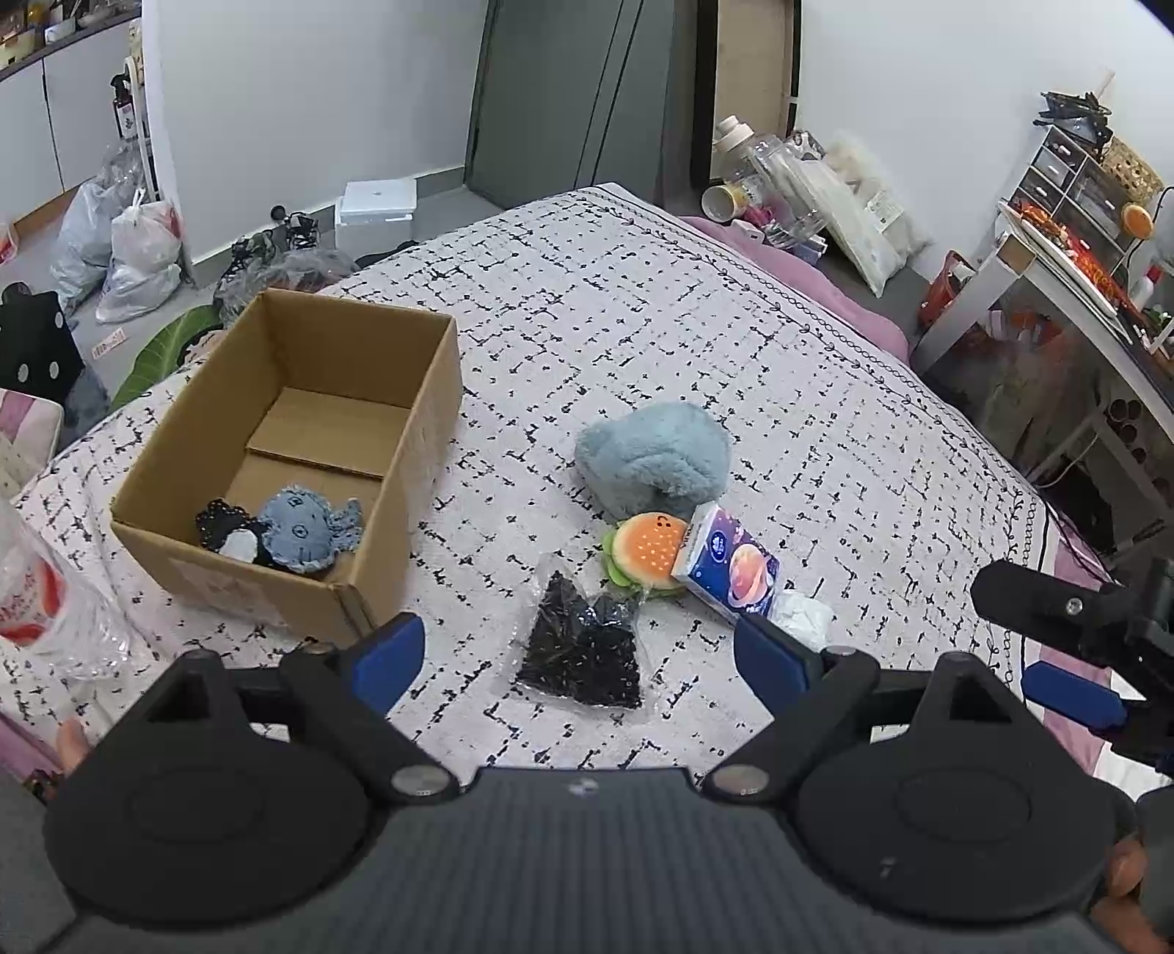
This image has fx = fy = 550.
### How long is the fluffy light-blue plush toy at <662, 459>, measured along its longest visible side?
3.8 inches end to end.

### How wide is the fluffy light-blue plush toy at <662, 459> where the fingers would close on it?
Probably around 2.6 inches.

### Give an estimate of the distance between the fluffy light-blue plush toy at <662, 459> and the cardboard box at <328, 395>.
I get 10.0 inches.

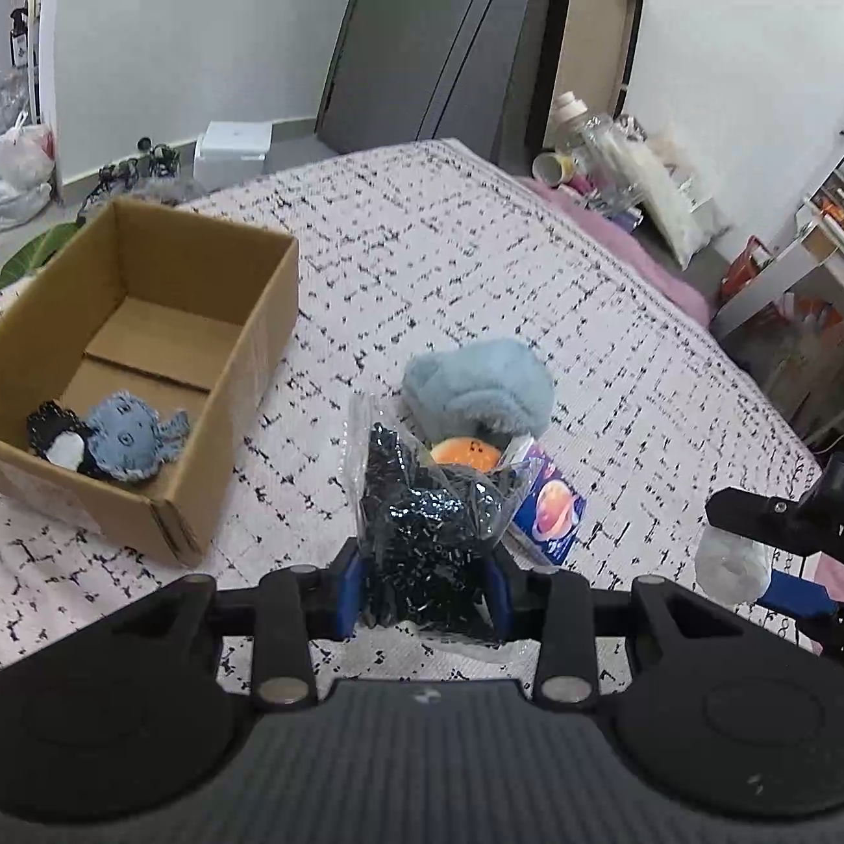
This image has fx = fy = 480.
### Give an estimate of the distance between the pink blanket at <674, 285> and the fluffy light-blue plush toy at <489, 391>.
I get 19.4 inches.

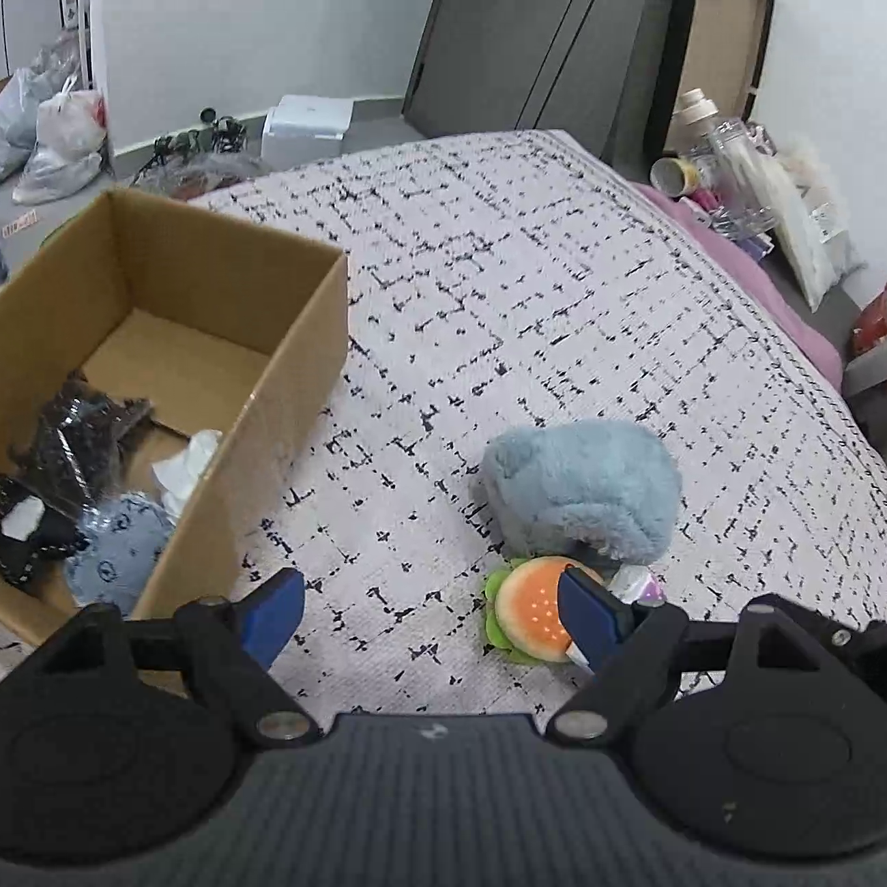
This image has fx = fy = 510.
### Give an estimate of the distance between the cardboard box at <208, 315> and the pink blanket at <731, 256>.
I get 23.0 inches.

